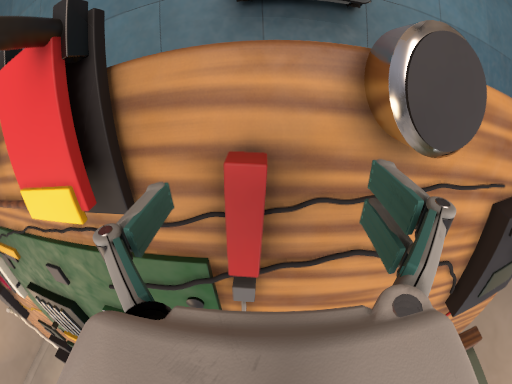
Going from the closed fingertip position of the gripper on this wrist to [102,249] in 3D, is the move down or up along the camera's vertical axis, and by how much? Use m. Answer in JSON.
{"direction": "down", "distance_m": 0.024}

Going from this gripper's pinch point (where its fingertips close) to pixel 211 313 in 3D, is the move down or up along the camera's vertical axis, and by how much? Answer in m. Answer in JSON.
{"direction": "down", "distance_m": 0.025}

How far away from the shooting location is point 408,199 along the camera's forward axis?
0.081m

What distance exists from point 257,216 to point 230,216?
0.080 ft

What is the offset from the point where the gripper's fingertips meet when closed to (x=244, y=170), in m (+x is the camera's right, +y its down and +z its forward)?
(-0.017, -0.018, 0.045)

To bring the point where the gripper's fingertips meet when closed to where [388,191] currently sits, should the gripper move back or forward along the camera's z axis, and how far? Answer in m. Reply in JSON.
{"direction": "back", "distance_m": 0.032}

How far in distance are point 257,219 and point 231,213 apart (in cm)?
2.4

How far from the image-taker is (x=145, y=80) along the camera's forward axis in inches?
6.85

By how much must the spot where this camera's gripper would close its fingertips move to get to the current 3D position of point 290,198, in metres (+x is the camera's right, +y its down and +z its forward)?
(0.028, 0.006, 0.098)

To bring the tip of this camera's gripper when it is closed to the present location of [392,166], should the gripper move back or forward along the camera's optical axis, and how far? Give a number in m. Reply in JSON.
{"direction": "back", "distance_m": 0.025}

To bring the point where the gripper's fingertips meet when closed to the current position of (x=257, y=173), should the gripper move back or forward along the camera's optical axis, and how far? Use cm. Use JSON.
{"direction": "forward", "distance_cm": 4.6}

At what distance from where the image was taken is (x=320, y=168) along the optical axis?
0.211 metres

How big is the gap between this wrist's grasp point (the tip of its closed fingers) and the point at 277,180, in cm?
9.0

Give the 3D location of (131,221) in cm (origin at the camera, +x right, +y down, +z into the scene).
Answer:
(-5.8, 1.4, 9.3)

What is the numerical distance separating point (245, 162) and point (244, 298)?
7.78 inches

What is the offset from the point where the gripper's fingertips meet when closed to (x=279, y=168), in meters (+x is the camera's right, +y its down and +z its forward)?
(0.015, -0.024, 0.082)

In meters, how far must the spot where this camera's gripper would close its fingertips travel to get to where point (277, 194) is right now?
0.097

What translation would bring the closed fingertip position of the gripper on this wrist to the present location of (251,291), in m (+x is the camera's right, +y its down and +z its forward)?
(-0.013, 0.128, 0.139)

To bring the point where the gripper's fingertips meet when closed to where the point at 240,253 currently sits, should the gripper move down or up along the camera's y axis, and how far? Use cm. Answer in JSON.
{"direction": "down", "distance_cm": 6.2}

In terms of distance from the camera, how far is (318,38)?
0.747m
